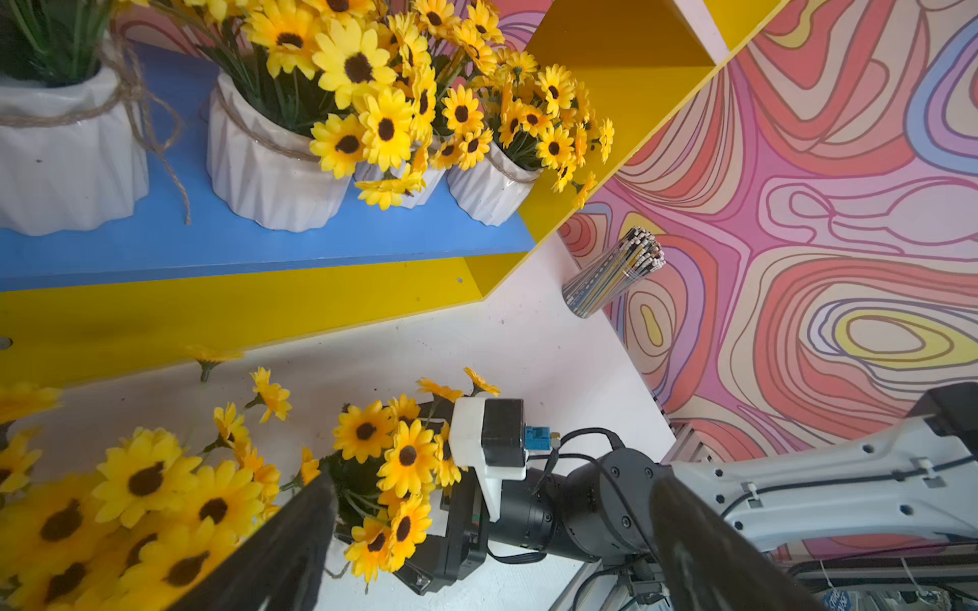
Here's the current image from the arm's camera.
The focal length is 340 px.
Please determine whether the blue board at (144, 247) exceeds 10 cm in straight-line distance from the gripper's fingertips. -> Yes.
Hey, the gripper's getting a bit close to the sunflower pot at (273, 185) — which way should it scoot sideways to line up? -> Left.
